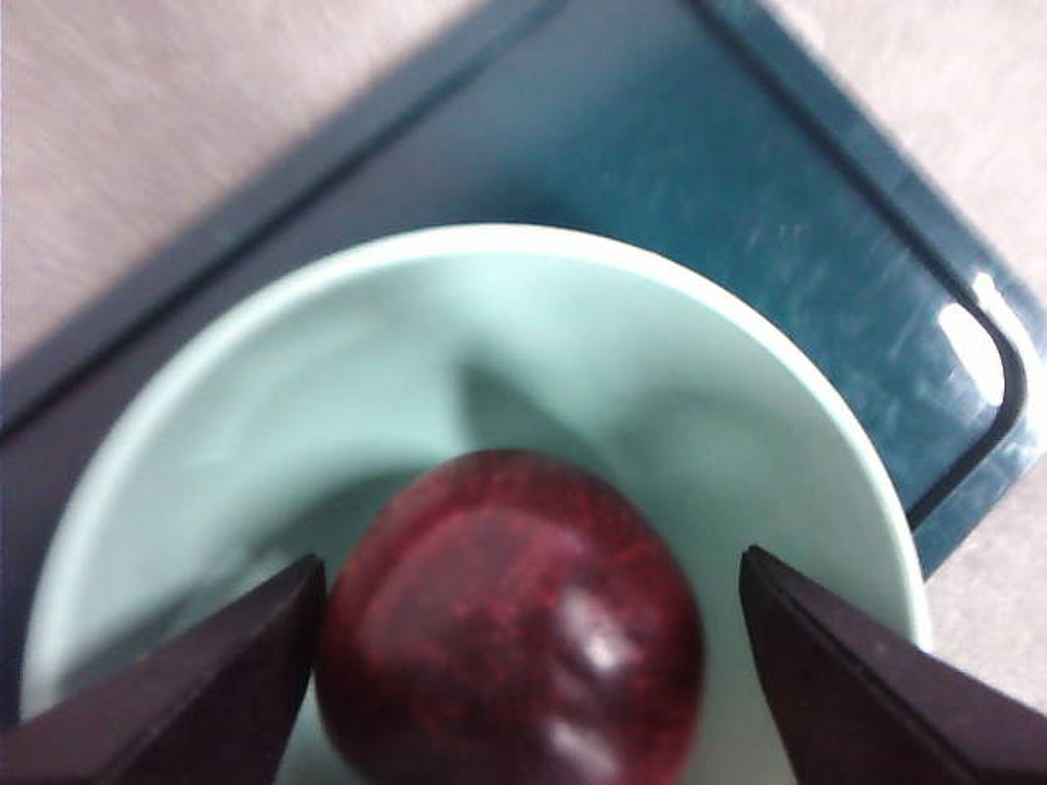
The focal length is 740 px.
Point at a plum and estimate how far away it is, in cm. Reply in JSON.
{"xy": [511, 625], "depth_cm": 9.6}
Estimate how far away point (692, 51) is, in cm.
18.2
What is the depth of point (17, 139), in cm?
16.4
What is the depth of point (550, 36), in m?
0.18
